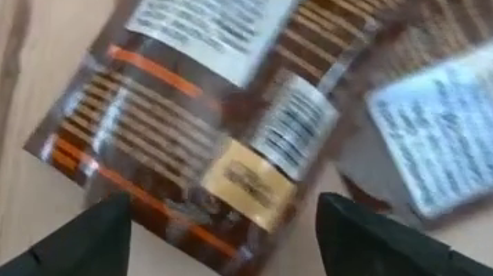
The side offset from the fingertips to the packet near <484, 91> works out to 7.7 cm to the right.
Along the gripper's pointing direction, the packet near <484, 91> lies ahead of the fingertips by 3.2 cm.
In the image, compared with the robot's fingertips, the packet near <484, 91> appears higher.
